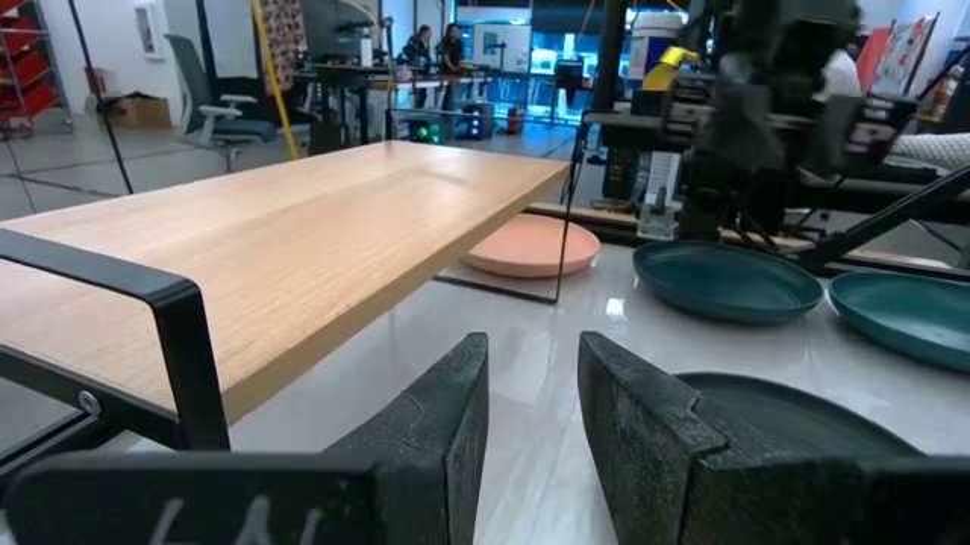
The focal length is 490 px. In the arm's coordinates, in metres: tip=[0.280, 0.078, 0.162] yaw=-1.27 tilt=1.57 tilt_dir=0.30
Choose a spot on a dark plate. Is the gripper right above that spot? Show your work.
Dark plate: pixel (816, 426)
Going straight down, the gripper lands at: (524, 471)
Error right in the image ≈ 0.215 m
Error up in the image ≈ 0.178 m
Image right, in the arm's axes = (cos(yaw), sin(yaw)) = (cos(-1.27), sin(-1.27)) = (0.296, -0.955)
Image up, in the arm's axes = (-sin(yaw), cos(yaw)) = (0.955, 0.296)
Move = error right × image right + error up × image up = 0.215 × (0.296, -0.955) + 0.178 × (0.955, 0.296) = (0.234, -0.153) m
Target = tip + move = (0.280, 0.078) + (0.234, -0.153) = (0.514, -0.075) m
Distance to move = √(0.234² + (-0.153)²) = 0.280 m
Lined up (within 0.02 m)? 0.280 ≥ 0.02, so no
